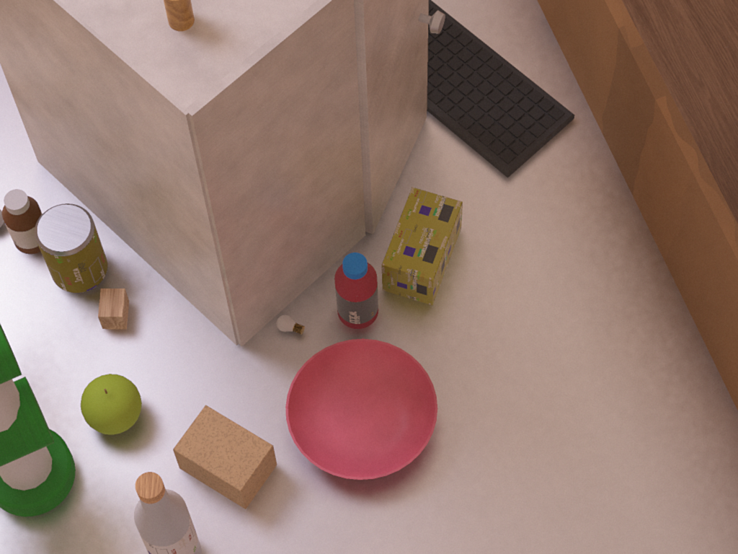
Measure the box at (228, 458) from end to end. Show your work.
True size ≈ 11.1 cm
Edge pixels: (186, 432), (264, 480)
Apparent size = √((264 − 186)² + (480 − 432)²) = 92 px
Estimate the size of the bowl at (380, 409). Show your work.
True size ≈ 18.4 cm
Edge pixels: (285, 409), (437, 409)
Apparent size = 437 − 285 = 152 px
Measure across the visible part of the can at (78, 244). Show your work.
True size ≈ 7.2 cm
Edge pixels: (45, 259), (98, 237)
Apparent size = √((98 − 45)² + (259 − 237)²) = 57 px
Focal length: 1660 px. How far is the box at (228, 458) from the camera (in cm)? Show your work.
Distance = focal length × true size / apparent size = 1660 × 11.1 / 92 = 200.3 cm
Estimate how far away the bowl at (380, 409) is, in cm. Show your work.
Distance = focal length × true size / apparent size = 1660 × 18.4 / 152 = 200.9 cm
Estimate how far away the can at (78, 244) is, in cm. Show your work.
Distance = focal length × true size / apparent size = 1660 × 7.2 / 57 = 209.7 cm
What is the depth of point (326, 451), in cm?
201.3
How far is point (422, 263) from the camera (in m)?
2.060
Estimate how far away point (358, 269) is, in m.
1.994
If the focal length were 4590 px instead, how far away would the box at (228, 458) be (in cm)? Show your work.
Distance = focal length × true size / apparent size = 4590 × 11.1 / 92 = 553.8 cm
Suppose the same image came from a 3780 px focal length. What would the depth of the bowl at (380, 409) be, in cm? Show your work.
Distance = focal length × true size / apparent size = 3780 × 18.4 / 152 = 457.6 cm
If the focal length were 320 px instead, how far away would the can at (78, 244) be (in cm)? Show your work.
Distance = focal length × true size / apparent size = 320 × 7.2 / 57 = 40.4 cm
